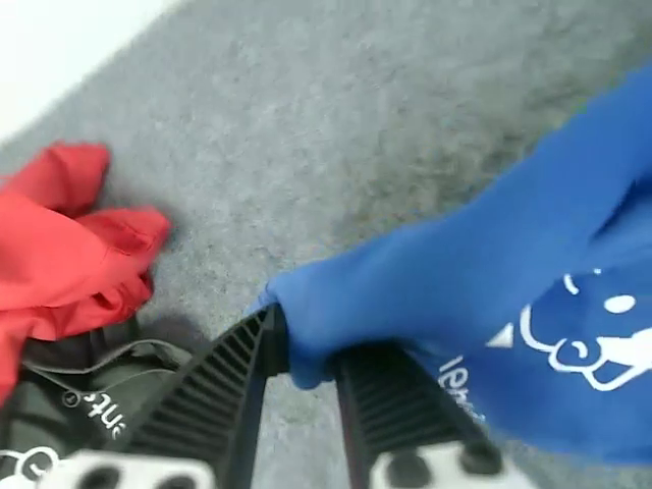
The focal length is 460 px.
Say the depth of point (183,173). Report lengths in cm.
37.5
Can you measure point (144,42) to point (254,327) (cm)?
40.4
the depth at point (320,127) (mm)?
356
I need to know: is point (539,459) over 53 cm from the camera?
no
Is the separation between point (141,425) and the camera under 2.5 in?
no
